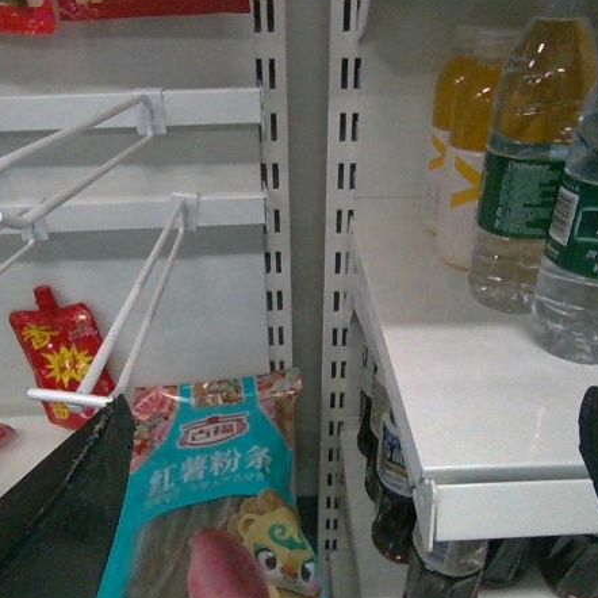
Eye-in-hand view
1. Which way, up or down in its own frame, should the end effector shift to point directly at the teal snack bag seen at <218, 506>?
down
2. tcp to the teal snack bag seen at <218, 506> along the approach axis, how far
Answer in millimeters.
250 millimeters
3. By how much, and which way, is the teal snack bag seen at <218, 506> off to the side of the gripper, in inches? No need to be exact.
3 inches left
